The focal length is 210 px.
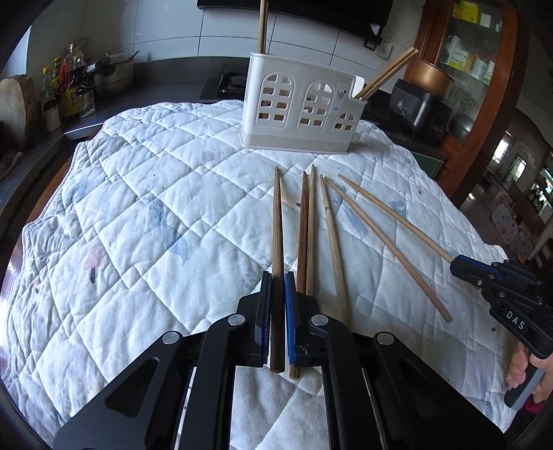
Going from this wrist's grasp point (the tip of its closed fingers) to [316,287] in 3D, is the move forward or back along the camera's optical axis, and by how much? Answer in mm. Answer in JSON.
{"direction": "forward", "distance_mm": 35}

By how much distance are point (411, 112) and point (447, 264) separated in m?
0.844

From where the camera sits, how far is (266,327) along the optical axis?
0.263ft

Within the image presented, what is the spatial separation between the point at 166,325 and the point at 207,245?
76mm

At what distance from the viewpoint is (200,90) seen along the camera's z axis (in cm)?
61.5

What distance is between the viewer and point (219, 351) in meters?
0.061

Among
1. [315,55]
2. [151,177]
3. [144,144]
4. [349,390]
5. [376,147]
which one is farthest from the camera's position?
[315,55]

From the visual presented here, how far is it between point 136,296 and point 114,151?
257mm

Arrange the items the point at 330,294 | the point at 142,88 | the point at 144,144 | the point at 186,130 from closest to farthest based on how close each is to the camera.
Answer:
the point at 330,294 < the point at 144,144 < the point at 186,130 < the point at 142,88

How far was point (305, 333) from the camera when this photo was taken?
2.97 inches

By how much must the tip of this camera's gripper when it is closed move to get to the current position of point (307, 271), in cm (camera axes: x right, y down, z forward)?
(2.3, 0.4, 4.1)

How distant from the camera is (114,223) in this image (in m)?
0.166

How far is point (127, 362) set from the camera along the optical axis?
0.093 metres

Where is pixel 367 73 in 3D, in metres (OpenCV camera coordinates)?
(0.502, -0.851, 0.913)

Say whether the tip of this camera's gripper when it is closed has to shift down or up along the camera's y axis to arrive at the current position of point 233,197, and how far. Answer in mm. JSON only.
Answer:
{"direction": "up", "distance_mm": 62}

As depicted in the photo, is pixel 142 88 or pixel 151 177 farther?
pixel 142 88

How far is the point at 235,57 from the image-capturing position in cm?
73.6

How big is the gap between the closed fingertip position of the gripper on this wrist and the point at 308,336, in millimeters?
58

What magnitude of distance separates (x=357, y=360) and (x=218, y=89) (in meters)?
0.774

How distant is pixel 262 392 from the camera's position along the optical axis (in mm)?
103

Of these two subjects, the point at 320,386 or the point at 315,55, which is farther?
the point at 315,55

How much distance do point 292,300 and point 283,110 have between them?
10.34 inches

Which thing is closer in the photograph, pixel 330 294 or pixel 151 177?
pixel 330 294

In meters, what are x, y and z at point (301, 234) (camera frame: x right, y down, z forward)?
(0.021, 0.010, 0.198)

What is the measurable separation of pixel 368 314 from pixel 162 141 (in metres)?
0.354

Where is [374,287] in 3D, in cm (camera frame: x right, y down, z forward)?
(8.7, 5.8, 17.5)

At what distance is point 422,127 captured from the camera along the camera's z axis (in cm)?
72.4
